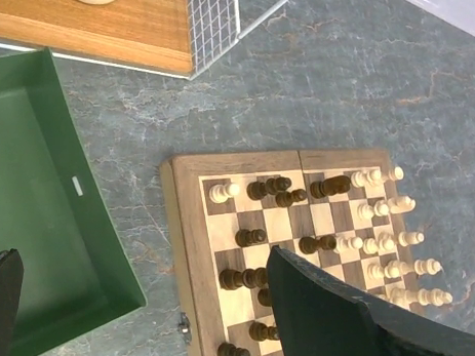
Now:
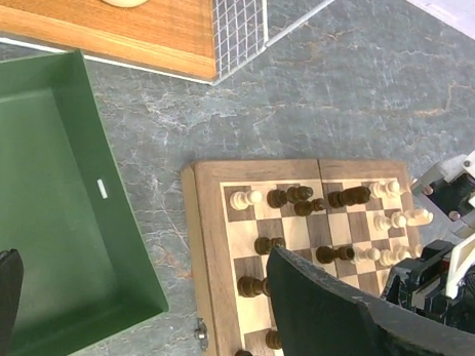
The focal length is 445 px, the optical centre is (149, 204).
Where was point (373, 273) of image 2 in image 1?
[358, 262]
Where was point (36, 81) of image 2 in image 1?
[8, 81]
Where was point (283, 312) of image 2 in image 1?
on the gripper
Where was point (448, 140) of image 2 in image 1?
[432, 127]
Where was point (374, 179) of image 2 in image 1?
[357, 168]
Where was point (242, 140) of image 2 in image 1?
[222, 133]
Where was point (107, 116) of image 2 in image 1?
[83, 114]
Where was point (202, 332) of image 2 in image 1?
[185, 327]
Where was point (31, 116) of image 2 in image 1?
[5, 116]
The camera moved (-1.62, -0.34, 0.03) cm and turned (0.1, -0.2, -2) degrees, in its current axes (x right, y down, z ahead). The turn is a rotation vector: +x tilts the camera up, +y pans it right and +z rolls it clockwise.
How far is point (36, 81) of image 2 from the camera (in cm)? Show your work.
Match in image 1: (8, 81)
Lens distortion: small
Corrected for the turn = (8, 81) rotated by (-0.1, 0.2, 2) degrees = (14, 77)
Disparity in x = 14 - 36 = -22 px
Pixels from centre = 14 - 149 = -135 px
Depth = (focal length · move right - pixels from centre · move ahead) / disparity = (445 · (-1.62) - (-135) · 0.03) / (-22) = (-720.9 - (-4.05)) / (-22) = -716.85 / (-22) = 32.6 cm
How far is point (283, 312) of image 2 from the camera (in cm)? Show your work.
Match in image 1: it moves with the camera, so can't triangulate
Estimated depth ≈ 13.1 cm
